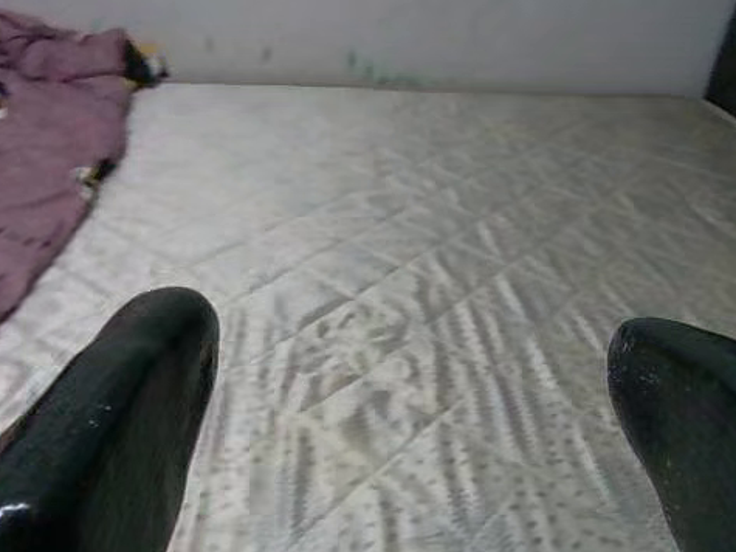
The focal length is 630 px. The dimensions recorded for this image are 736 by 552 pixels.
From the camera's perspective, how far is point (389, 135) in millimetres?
1158

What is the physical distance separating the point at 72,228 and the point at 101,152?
7.56 inches

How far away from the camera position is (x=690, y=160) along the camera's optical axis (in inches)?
45.65

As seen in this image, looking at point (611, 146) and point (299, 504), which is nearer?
point (299, 504)

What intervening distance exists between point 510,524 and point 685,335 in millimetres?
456

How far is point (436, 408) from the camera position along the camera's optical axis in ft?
1.960

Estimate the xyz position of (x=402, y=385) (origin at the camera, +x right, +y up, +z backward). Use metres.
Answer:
(0.033, -0.110, -0.621)

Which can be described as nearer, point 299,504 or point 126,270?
point 299,504

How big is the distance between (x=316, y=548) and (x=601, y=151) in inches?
37.23

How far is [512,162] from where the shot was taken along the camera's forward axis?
1.094 meters

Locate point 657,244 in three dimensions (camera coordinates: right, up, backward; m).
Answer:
(0.414, 0.045, -0.889)

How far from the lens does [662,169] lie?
111.1 cm

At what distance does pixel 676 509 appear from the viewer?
82mm

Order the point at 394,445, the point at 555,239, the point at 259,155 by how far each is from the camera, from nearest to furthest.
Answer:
the point at 394,445, the point at 555,239, the point at 259,155

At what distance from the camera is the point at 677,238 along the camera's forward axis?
911 mm

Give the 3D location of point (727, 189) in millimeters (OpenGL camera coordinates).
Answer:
(613, 146, -1060)

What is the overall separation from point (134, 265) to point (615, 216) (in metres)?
0.694

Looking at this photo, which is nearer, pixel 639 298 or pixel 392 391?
pixel 392 391

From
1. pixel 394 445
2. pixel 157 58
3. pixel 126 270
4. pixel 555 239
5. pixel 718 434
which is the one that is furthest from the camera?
pixel 157 58

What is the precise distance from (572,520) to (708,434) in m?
0.481

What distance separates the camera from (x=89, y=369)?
0.073 meters

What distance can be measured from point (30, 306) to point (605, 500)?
2.041 ft

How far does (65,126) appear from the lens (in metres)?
1.017
